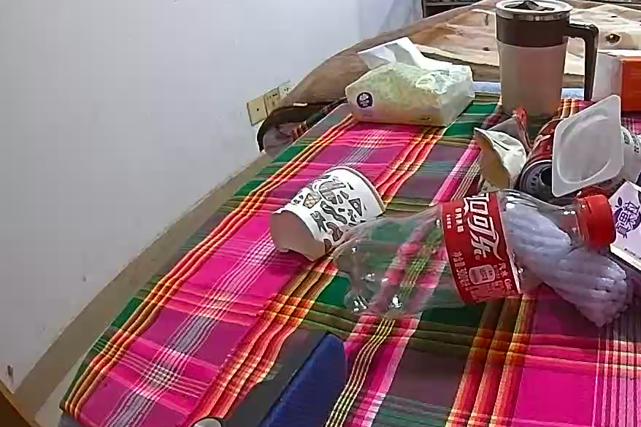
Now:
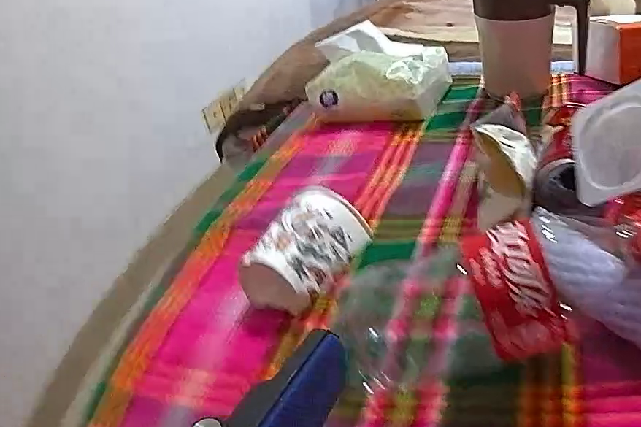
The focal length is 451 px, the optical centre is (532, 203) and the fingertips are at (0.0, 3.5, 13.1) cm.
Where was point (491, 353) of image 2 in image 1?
[456, 295]
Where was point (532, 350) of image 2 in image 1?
[485, 290]
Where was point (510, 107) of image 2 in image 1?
[516, 121]
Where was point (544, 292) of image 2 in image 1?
[495, 240]
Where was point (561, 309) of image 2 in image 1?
[512, 264]
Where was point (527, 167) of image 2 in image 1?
[516, 165]
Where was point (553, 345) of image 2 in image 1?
[501, 288]
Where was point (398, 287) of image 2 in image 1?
[397, 246]
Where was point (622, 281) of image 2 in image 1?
[567, 251]
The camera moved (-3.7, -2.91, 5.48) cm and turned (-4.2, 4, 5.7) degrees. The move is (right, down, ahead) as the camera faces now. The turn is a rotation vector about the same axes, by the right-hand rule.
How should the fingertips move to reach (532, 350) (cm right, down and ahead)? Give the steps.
Match in image 1: (485, 290)
Lens distortion: small
Corrected for the turn = (485, 290) rotated by (4.2, -4, -5.7) degrees = (461, 263)
Shift in y = 263 - 350 = -87 px
Pixels from centre = 263 - 203 = 60 px
Depth = (focal length * move down - pixels from centre * move ahead) / shift = (451 * (-2.91) - 60 * 5.48) / (-87) = (-1312.41 - 328.8) / (-87) = -1641.21 / (-87) = 18.9 cm
Right of the camera ~ 0.0 cm
Down from the camera ~ 6.4 cm
Offset = (right, down, depth) - fingertips = (0.0, 6.4, 18.9) - (0.0, 3.5, 13.1) = (0.0, 2.9, 5.8) cm
Between the fingers? no
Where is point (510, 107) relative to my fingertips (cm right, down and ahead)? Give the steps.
Match in image 1: (516, 121)
Lens distortion: small
Corrected for the turn = (516, 121) rotated by (4.2, -4, -5.7) degrees = (474, 89)
Shift in x = 474 - 510 = -36 px
Pixels from centre = 474 - 532 = -58 px
Depth = (focal length * move right - pixels from centre * move ahead) / shift = (451 * (-3.7) - (-58) * 5.48) / (-36) = (-1668.7 - (-317.84)) / (-36) = -1350.86 / (-36) = 37.5 cm
Right of the camera = (x - centre x) * depth / focal length = (510 - 532) * 37.5 / 451 = -1.8 cm
Down from the camera = (y - centre y) * depth / focal length = (107 - 203) * 37.5 / 451 = -8.0 cm
Offset = (right, down, depth) - fingertips = (-1.8, -8.0, 37.5) - (0.0, 3.5, 13.1) = (-1.8, -11.5, 24.4) cm
Between the fingers? no
